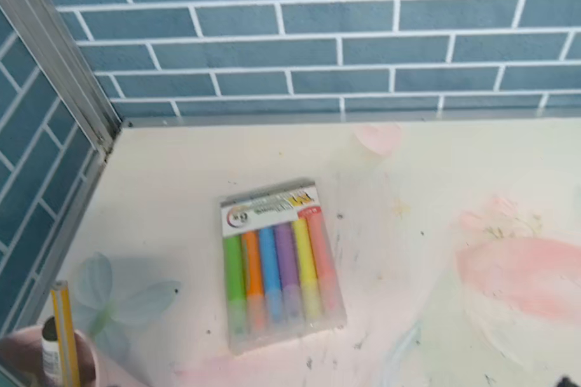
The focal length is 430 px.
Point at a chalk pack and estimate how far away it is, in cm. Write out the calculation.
Pixel: (280, 274)
Edges: (256, 190), (289, 338)
Size in pixels = sqrt((289 - 256)**2 + (338 - 190)**2) = 152 px
Physical size ~ 14.0 cm
Depth = focal length * physical size / size in pixels = 430 * 14.0 / 152 = 39.6 cm
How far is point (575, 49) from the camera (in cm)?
47.1
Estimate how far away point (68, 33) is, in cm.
48.4
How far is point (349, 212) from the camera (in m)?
0.437
